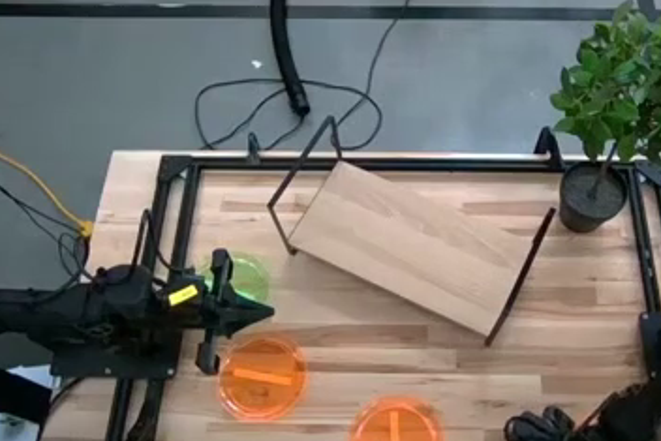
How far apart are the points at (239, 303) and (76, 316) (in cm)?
22.8
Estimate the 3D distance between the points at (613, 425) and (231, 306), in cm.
55.6
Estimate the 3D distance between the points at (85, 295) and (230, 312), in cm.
21.1
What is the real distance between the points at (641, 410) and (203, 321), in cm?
60.2
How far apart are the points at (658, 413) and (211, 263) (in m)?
0.641
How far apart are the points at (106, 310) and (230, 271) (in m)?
0.185
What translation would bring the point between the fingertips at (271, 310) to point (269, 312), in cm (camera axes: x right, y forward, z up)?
-0.1, -0.7, -0.2
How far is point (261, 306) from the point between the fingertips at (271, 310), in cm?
1.5
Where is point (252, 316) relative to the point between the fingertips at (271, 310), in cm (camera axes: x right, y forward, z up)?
-2.4, -1.4, -0.7
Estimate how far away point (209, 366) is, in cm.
81.8
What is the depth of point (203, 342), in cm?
82.9
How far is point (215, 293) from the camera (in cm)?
87.9
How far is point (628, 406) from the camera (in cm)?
75.7
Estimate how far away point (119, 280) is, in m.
0.790
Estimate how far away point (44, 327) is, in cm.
91.5
